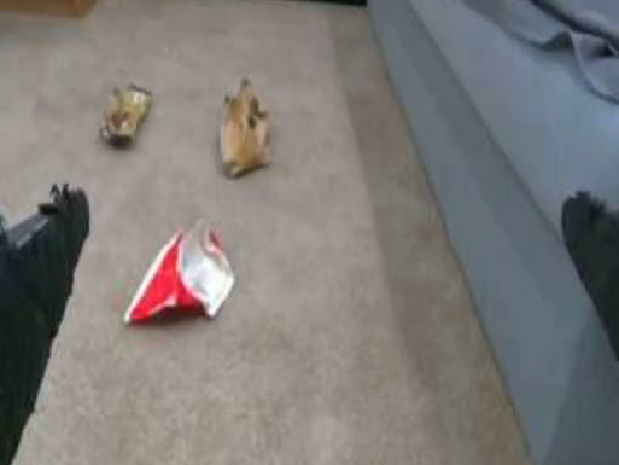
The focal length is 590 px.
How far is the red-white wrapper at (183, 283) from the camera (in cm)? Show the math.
True size ~ 9.7 cm
Opposite edges: (153, 264), (219, 306)
Size in the image = sqrt((219 - 153)**2 + (306 - 264)**2) = 78 px
Depth = focal length * true size / size in the image = 590 * 9.7 / 78 = 73.4 cm
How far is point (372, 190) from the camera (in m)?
1.00
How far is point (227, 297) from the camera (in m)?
0.75
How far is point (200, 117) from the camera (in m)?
1.16
